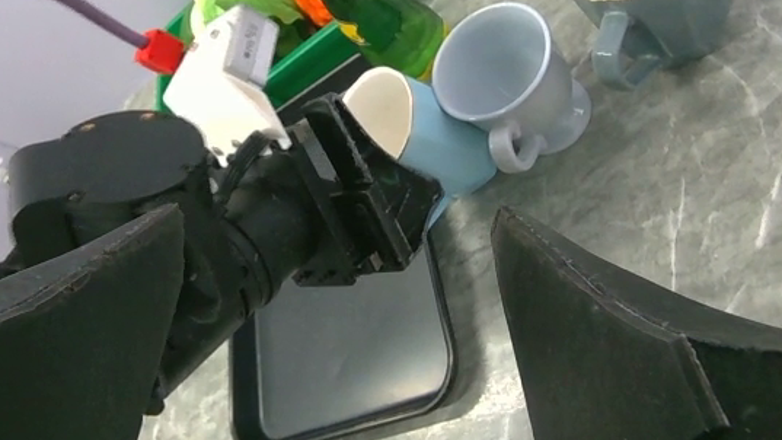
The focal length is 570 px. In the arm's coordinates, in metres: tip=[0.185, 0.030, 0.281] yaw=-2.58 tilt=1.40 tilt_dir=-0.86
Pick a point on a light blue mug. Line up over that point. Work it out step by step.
Light blue mug: pixel (396, 108)
Where the gripper would land: (660, 344)
Offset right in the image ~ -0.107 m
Offset up in the image ~ 0.155 m
Image right, in the arm's axes = (cos(yaw), sin(yaw)) = (cos(-2.58), sin(-2.58)) = (-0.846, -0.533)
Image up, in the arm's axes = (-sin(yaw), cos(yaw)) = (0.533, -0.846)
Move = offset right * image right + offset up * image up = -0.107 * (-0.846, -0.533) + 0.155 * (0.533, -0.846) = (0.173, -0.074) m
New position = tip + move = (0.185, 0.030) + (0.173, -0.074) = (0.358, -0.044) m
Length of the move = sqrt(0.173**2 + (-0.074)**2) = 0.188 m
Already lined up (within 0.02 m)? 0.188 >= 0.02, so no
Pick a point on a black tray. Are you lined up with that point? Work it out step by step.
Black tray: pixel (341, 360)
Where the gripper would land: (660, 344)
Offset right in the image ~ -0.251 m
Offset up in the image ~ 0.010 m (measured parallel to the ground, though from here the point appears below the landing spot)
Image right, in the arm's axes = (cos(yaw), sin(yaw)) = (cos(-2.58), sin(-2.58)) = (-0.846, -0.533)
Image up, in the arm's axes = (-sin(yaw), cos(yaw)) = (0.533, -0.846)
Move = offset right * image right + offset up * image up = -0.251 * (-0.846, -0.533) + 0.010 * (0.533, -0.846) = (0.218, 0.125) m
New position = tip + move = (0.185, 0.030) + (0.218, 0.125) = (0.403, 0.155) m
Length of the move = sqrt(0.218**2 + 0.125**2) = 0.251 m
Lined up (within 0.02 m)? 0.251 >= 0.02, so no
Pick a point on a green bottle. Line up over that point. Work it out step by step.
Green bottle: pixel (399, 35)
Where the gripper would land: (660, 344)
Offset right in the image ~ -0.119 m
Offset up in the image ~ 0.238 m
Image right, in the arm's axes = (cos(yaw), sin(yaw)) = (cos(-2.58), sin(-2.58)) = (-0.846, -0.533)
Image up, in the arm's axes = (-sin(yaw), cos(yaw)) = (0.533, -0.846)
Move = offset right * image right + offset up * image up = -0.119 * (-0.846, -0.533) + 0.238 * (0.533, -0.846) = (0.228, -0.138) m
New position = tip + move = (0.185, 0.030) + (0.228, -0.138) = (0.413, -0.108) m
Length of the move = sqrt(0.228**2 + (-0.138)**2) = 0.267 m
Already lined up (within 0.02 m)? 0.267 >= 0.02, so no
